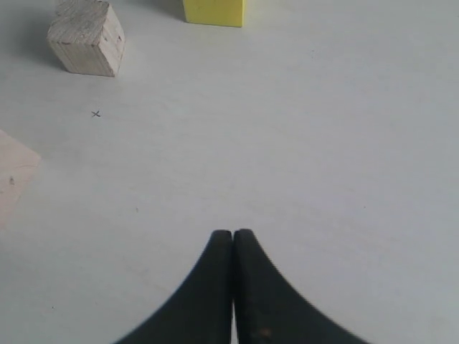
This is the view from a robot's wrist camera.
Query: Give the along-axis distance from the fingertip plane to the pale wooden block at 19,161. I need it in cm. Roughly is fine.
Result: 19
Query: how far away is the bright yellow cube at 211,12 from the camera in this shot
I need it in cm. Roughly is fine.
Result: 36
Query: Give me the fingertip distance to the smallest pale cube at 87,39. I need it in cm. Roughly is fine.
Result: 27
Query: Q: in the end effector's frame, how should the end effector translate to align with the bright yellow cube at 211,12 (cm)? Roughly is fine. Positive means right and up.
Result: (-2, +9)
Query: In the left-right direction, how far is the pale wooden block at 19,161 from the fingers (cm)? Roughly is fine. Count right as positive.
Result: -18
